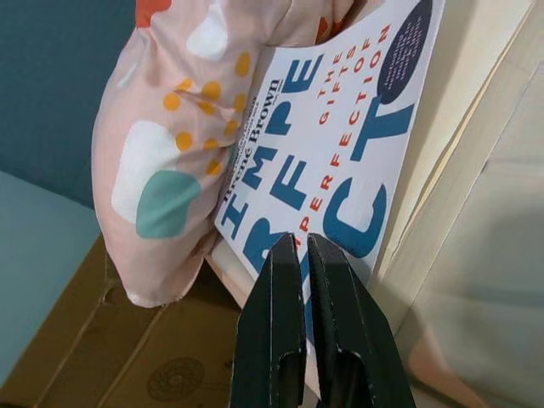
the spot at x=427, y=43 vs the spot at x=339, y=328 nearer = The spot at x=339, y=328.
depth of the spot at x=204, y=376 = 50.6cm.
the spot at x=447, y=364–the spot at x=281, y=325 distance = 5.7cm.
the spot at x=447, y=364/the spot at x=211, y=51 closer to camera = The spot at x=447, y=364.
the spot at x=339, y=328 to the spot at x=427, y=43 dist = 10.1cm.
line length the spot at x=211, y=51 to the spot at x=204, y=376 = 45.4cm.
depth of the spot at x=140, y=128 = 24.9cm.
